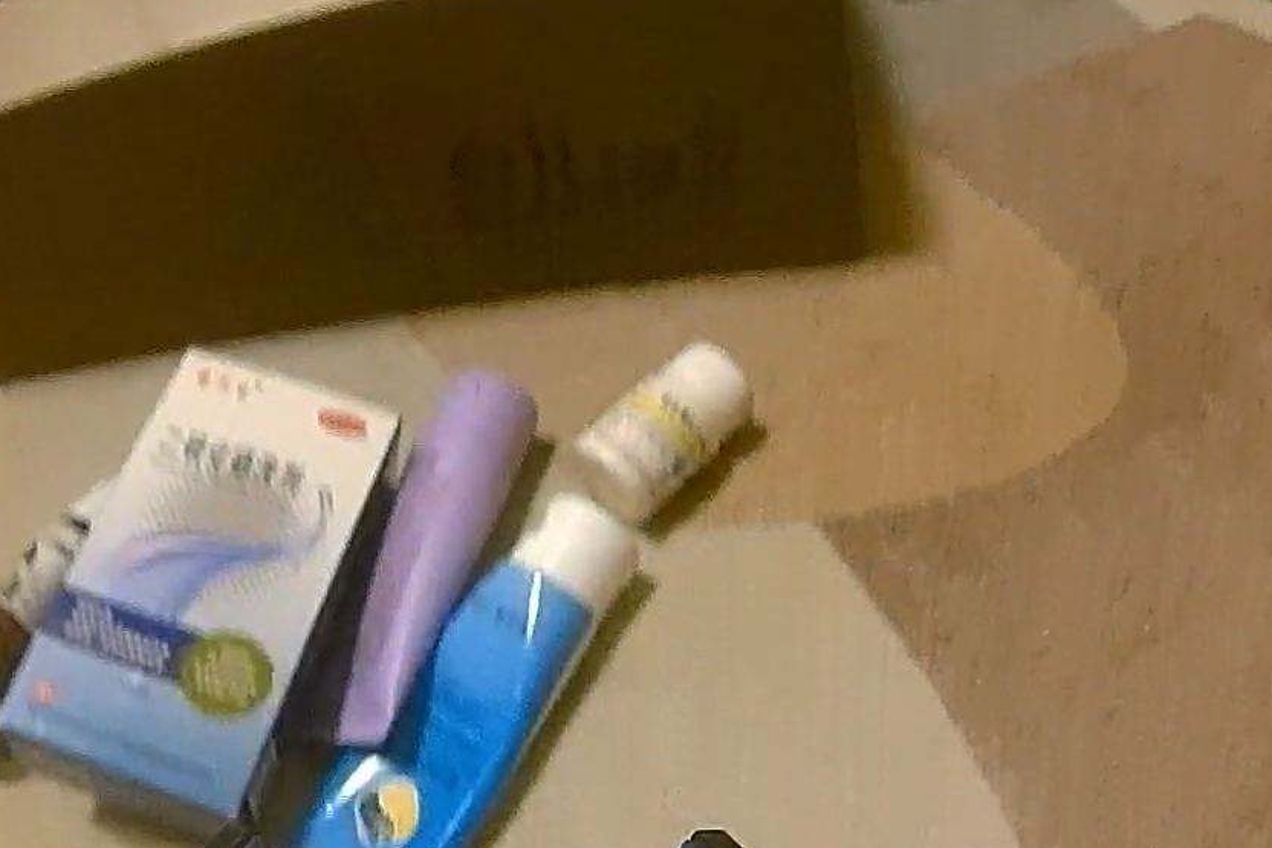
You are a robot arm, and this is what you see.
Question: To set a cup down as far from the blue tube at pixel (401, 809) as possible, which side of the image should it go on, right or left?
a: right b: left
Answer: a: right

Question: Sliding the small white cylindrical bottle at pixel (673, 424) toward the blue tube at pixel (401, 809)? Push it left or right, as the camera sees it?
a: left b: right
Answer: a: left

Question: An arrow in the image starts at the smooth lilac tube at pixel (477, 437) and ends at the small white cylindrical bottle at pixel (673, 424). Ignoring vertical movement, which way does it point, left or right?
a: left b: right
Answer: b: right

